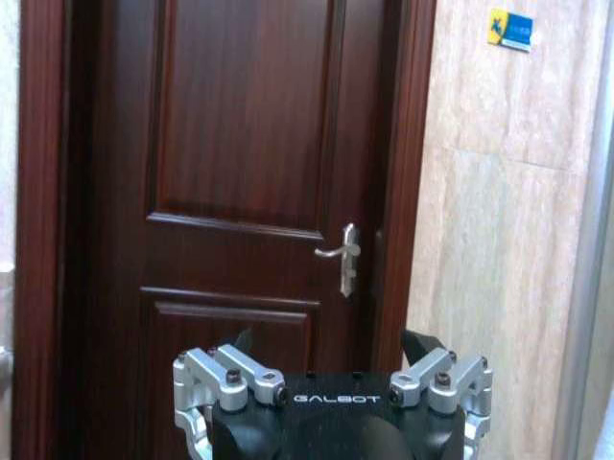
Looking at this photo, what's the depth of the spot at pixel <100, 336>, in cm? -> Depth: 81.8 cm.
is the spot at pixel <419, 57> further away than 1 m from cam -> No
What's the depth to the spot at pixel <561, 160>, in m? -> Around 0.885 m.
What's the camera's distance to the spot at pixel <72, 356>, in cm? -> That's 76.3 cm.
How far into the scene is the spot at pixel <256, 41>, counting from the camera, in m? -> It's 0.843 m away.
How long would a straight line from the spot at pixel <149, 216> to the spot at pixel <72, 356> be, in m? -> I'd say 0.311 m.
